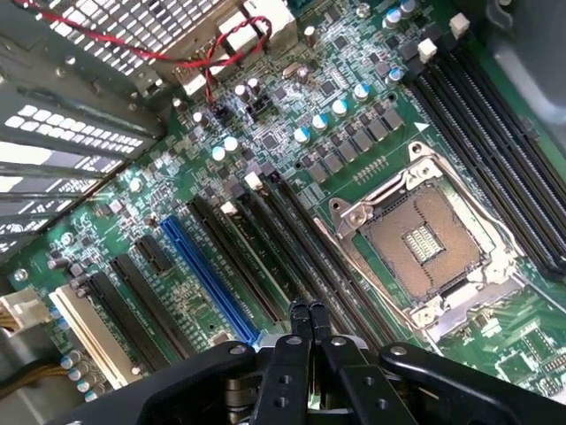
The Euclidean distance from point column 548, row 150 to the square steel-framed socket at column 424, row 239 measures 84 mm.
The distance from the camera to the square steel-framed socket at column 424, row 239 is 203 mm.
The vector from point column 406, row 124 to point column 381, row 282 has a length of 93 mm.
The camera sees point column 432, row 23 at a depth of 196 mm.
Point column 539, row 155 lies at a distance from point column 506, row 112 of about 30 mm.
Of point column 406, row 124 and point column 52, row 166, the one in front from the camera's view is point column 52, row 166.
Along the camera's viewing axis, point column 381, row 282 is 206 mm out.
